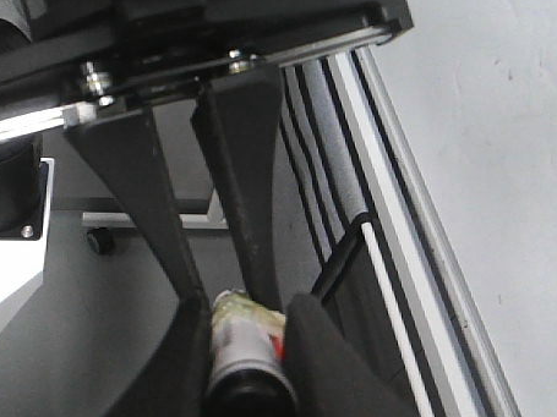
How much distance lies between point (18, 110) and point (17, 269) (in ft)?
1.051

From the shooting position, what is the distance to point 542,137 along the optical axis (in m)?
0.357

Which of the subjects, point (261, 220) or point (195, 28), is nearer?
point (195, 28)

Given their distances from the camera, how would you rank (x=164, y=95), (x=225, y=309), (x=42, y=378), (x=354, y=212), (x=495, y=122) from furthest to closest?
(x=42, y=378) > (x=354, y=212) > (x=495, y=122) > (x=164, y=95) > (x=225, y=309)

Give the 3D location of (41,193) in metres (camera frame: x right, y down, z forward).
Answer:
(-0.191, -0.012, 0.475)

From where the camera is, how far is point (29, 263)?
17.72 inches

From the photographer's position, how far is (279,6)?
16.0 cm

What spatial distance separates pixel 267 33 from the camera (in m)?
0.162

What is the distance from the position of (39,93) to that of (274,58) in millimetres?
65

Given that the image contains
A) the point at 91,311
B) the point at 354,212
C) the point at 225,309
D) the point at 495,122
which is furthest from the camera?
the point at 91,311

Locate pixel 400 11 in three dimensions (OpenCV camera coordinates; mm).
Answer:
(37, -61, 184)

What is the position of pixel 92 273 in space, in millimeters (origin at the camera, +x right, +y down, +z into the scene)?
(-395, 138, 1267)

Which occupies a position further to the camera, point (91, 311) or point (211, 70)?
point (91, 311)

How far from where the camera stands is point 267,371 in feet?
0.295

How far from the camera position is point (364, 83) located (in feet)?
2.024

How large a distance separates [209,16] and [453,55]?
33.8 centimetres

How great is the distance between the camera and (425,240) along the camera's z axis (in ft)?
1.552

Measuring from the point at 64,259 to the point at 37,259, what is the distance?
866mm

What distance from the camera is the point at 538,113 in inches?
14.18

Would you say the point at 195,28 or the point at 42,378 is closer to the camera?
the point at 195,28

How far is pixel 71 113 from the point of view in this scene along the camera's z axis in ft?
0.507

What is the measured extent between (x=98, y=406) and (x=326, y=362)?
1125mm

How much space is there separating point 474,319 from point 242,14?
323 millimetres
